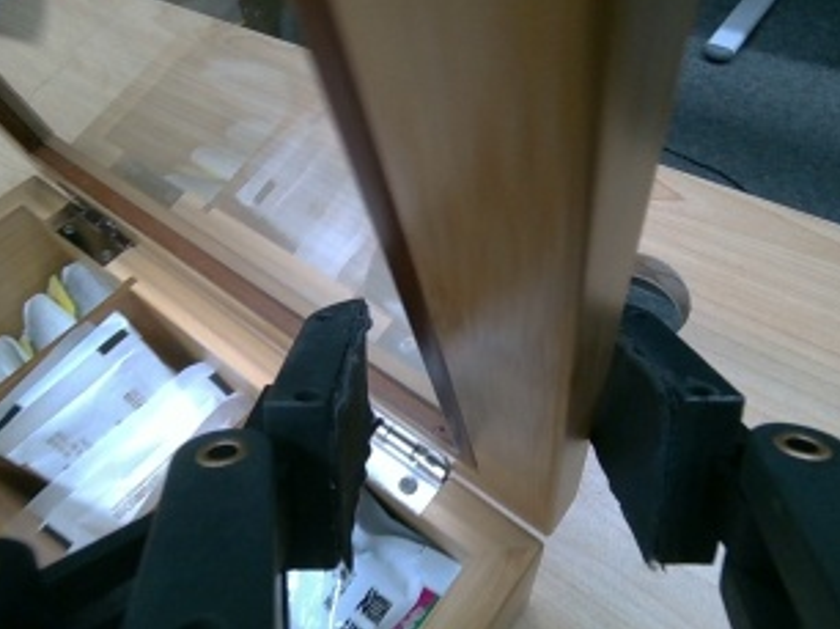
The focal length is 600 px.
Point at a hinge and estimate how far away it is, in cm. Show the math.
Location: (410, 468)
Endpoints: (385, 490), (419, 440)
Span in pixels = sqrt((419 - 385)^2 + (490 - 440)^2) = 60 px
Physical span ≈ 1.5 cm
Distance from the camera = focal length * physical span / span in pixels = 600 * 1.5 / 60 = 15.0 cm
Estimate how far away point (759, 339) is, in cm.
24.3
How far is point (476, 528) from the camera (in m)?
0.139
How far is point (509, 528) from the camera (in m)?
0.138
